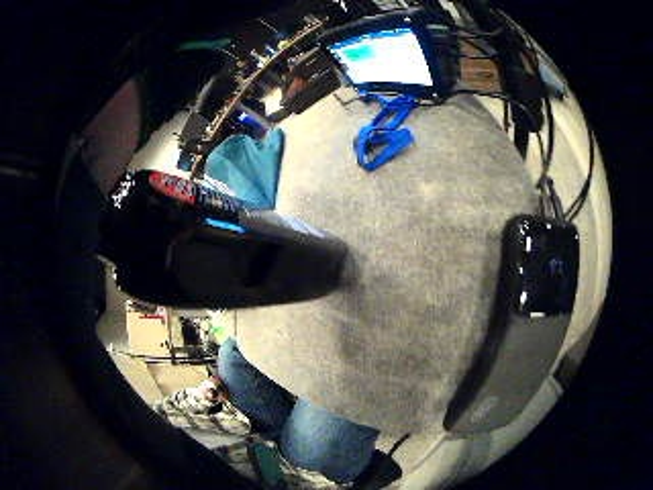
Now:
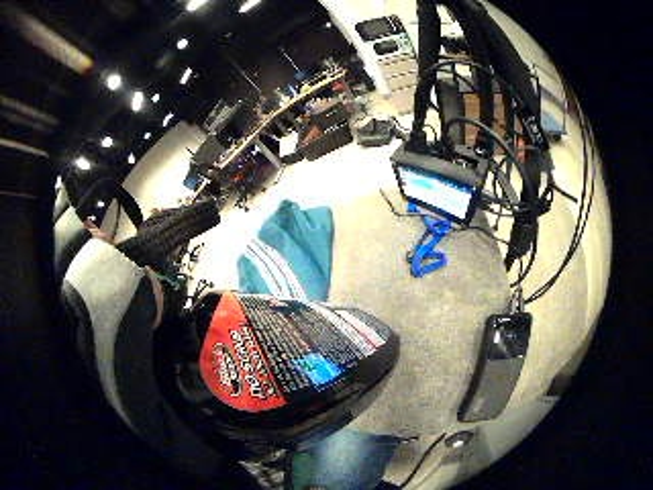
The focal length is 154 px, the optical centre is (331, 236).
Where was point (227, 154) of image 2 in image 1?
[212, 125]
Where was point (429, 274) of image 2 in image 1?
[389, 162]
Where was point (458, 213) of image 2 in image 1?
[417, 76]
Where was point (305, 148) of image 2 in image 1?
[289, 101]
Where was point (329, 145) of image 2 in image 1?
[314, 94]
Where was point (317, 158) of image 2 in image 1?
[304, 109]
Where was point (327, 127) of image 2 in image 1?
[309, 76]
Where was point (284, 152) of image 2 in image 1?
[270, 111]
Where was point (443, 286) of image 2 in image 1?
[415, 178]
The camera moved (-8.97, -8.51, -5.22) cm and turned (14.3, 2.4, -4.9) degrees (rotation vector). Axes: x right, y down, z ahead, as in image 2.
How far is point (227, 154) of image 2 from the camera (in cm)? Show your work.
Same point in image 1: (212, 125)
Lens distortion: too large to triangulate
Depth by eye ≈ 183.6 cm
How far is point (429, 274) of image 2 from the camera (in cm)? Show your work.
Same point in image 1: (389, 162)
Lens distortion: too large to triangulate
Depth by eye ≈ 20.0 cm
